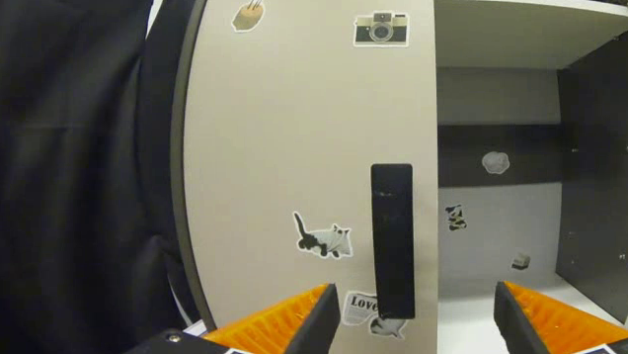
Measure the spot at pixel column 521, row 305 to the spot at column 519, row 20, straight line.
337mm
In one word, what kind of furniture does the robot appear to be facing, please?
Cabinet
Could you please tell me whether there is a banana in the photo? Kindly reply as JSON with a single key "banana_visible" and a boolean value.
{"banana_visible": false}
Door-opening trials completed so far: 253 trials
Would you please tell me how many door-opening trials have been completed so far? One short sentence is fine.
So far, 253 door-opening trials have been completed.
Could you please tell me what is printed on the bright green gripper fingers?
The gripper fingers are actually orange and black rather than bright green, and no print is visible on them.
